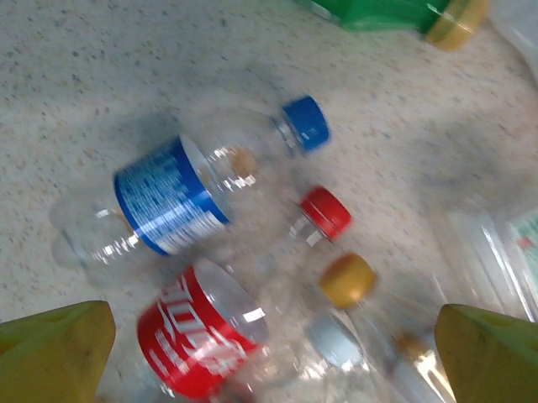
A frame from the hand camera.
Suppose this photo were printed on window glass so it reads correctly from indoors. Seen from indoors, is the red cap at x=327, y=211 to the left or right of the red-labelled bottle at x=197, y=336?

right

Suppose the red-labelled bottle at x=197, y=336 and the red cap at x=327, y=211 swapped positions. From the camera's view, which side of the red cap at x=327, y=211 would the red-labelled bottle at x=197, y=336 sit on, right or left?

right

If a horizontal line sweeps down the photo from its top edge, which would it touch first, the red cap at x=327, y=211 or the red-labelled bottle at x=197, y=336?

the red cap

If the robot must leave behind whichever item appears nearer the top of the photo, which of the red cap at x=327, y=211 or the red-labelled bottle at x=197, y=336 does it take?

the red-labelled bottle

